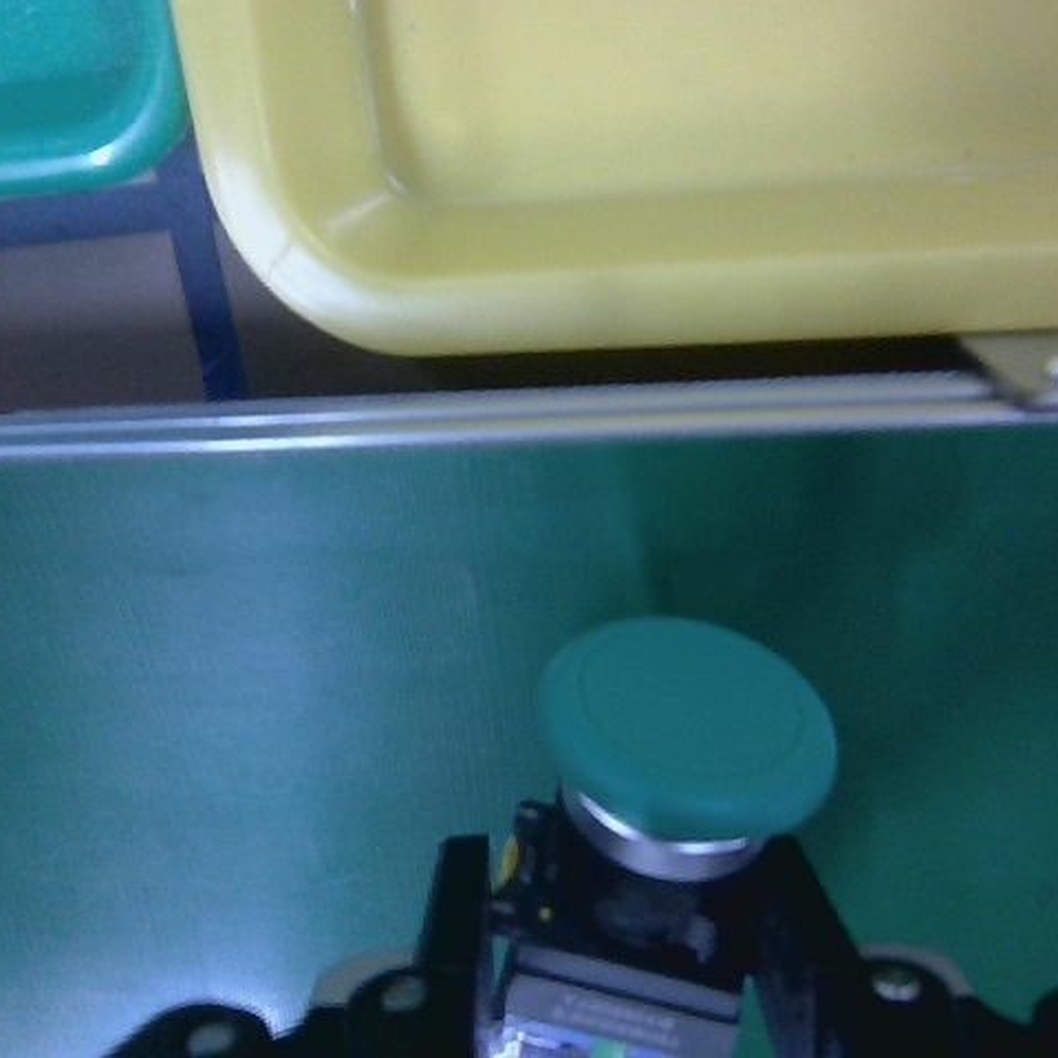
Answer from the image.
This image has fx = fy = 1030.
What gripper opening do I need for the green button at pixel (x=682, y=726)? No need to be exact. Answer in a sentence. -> From the image, the width of the green button at pixel (x=682, y=726) is estimated at 4 centimeters.
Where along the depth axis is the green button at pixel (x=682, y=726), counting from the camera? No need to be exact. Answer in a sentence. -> Looking through the camera, the green button at pixel (x=682, y=726) is about 14 centimeters away.
